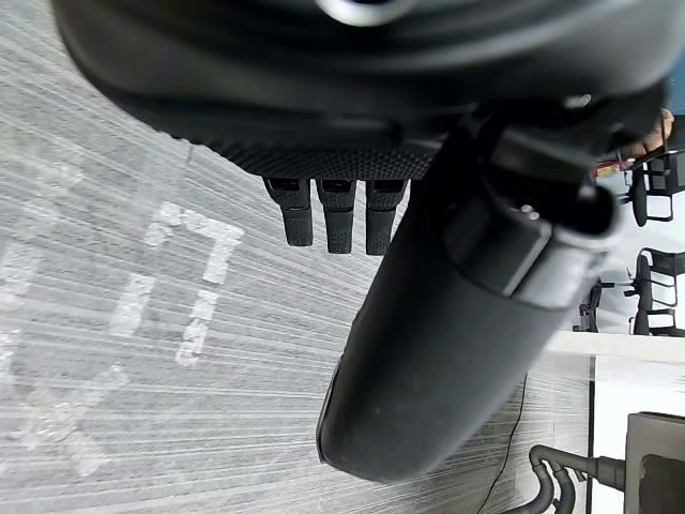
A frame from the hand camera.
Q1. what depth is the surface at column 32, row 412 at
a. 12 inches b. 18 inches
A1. b.

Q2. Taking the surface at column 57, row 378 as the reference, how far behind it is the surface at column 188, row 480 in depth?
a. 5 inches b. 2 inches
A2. a.

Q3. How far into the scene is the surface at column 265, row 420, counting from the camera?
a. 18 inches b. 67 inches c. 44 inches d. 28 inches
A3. d.

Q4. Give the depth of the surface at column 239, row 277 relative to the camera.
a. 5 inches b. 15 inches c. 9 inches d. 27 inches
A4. d.

